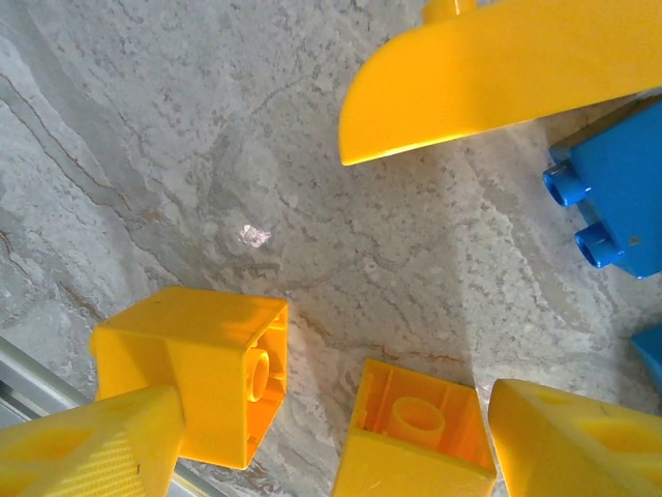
Taking depth into account, the surface at [208, 427] and the surface at [587, 230] are 0.098 metres apart.
The distance from the camera to the surface at [253, 78] is 0.104 metres.
The surface at [458, 435] lies at a distance from the surface at [545, 141] of about 0.075 metres.
